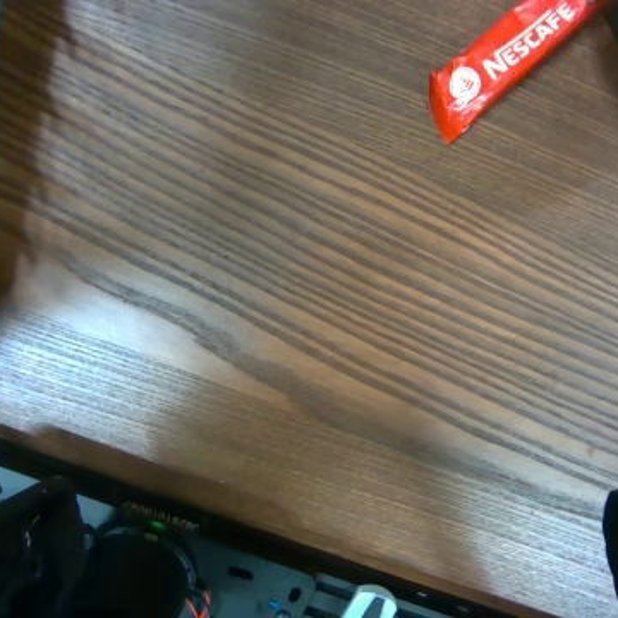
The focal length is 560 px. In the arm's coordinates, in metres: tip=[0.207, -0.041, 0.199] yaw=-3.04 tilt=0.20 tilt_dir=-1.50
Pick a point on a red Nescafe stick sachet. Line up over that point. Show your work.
Red Nescafe stick sachet: at (462, 88)
Spot straight below the gripper: (348, 271)
Offset right in the image ≈ 0.055 m
Offset up in the image ≈ 0.094 m
Image right, in the arm's axes = (cos(yaw), sin(yaw)) = (cos(-3.04), sin(-3.04)) = (-0.995, -0.101)
Image up, in the arm's axes = (-sin(yaw), cos(yaw)) = (0.101, -0.995)
Move = offset right × image right + offset up × image up = 0.055 × (-0.995, -0.101) + 0.094 × (0.101, -0.995) = (-0.045, -0.099) m
Goal = tip + move = (0.207, -0.041) + (-0.045, -0.099) = (0.162, -0.140) m
Distance to move = √((-0.045)² + (-0.099)²) = 0.109 m
Lined up to begin with (within 0.02 m)? 0.109 ≥ 0.02, so no
